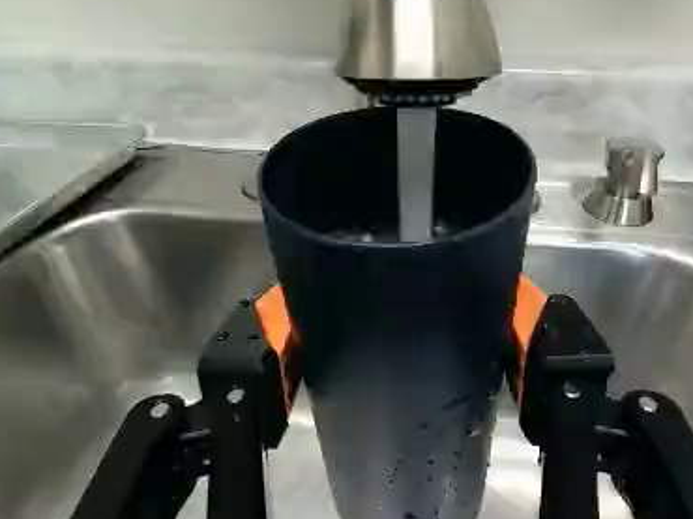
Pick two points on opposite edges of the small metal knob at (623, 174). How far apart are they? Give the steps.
True span ≈ 7.0 cm
Edge pixels: (614, 225), (630, 137)
Span in pixels = √((630 − 614)² + (225 − 137)²) = 89 px
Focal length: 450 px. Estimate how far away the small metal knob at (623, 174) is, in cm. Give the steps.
Depth = focal length × true span ÷ span in pixels = 450 × 7.0 ÷ 89 = 35.4 cm
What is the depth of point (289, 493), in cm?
37.9
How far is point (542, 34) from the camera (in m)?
0.414
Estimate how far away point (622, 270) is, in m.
0.338
